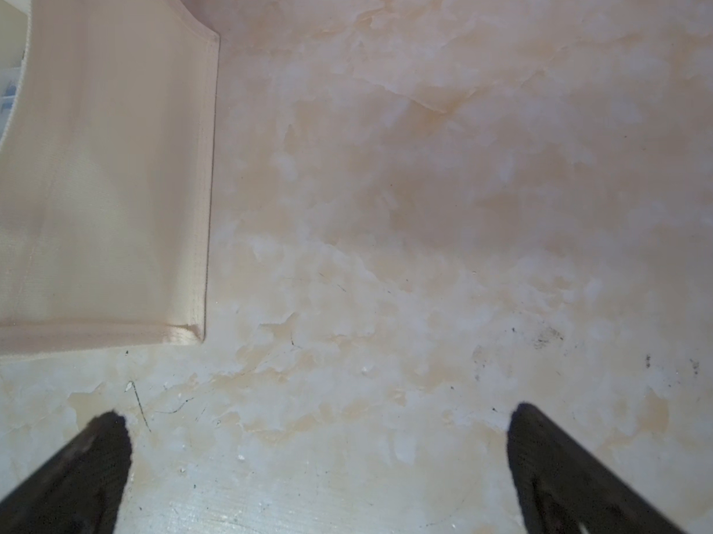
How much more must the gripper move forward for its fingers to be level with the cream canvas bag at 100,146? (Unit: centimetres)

14.0cm

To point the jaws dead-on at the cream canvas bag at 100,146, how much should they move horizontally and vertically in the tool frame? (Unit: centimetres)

left by 12.0cm, then up by 2.4cm

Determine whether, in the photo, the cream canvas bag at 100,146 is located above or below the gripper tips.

above

